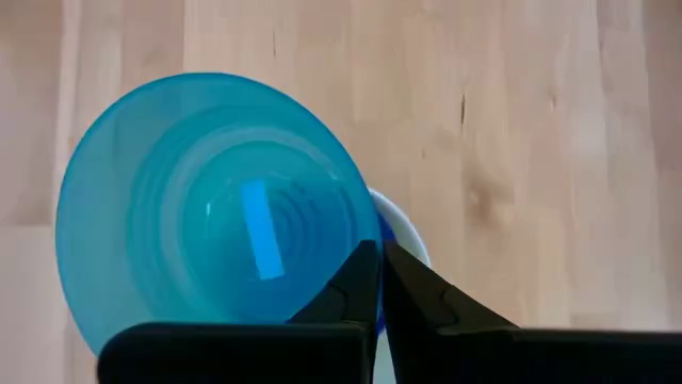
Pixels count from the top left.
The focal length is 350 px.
Question: How far is it from the teal bowl at (213, 208) over to the point at (204, 195)? Tell me briefly.
Answer: roughly 0.6 cm

Question: What's the spatial distance between the point at (378, 168) and the point at (276, 269)? Tell me briefly.
Answer: Looks like 17.5 cm.

Question: What is the depth separation between the point at (423, 305) and the teal bowl at (213, 208), the farther of the two? Tell me briefly.
Answer: 7.0 cm, approximately.

Question: How far away does the point at (204, 195) sit from the point where this was shot? Tell me briefly.
Answer: Its depth is about 13.5 cm.

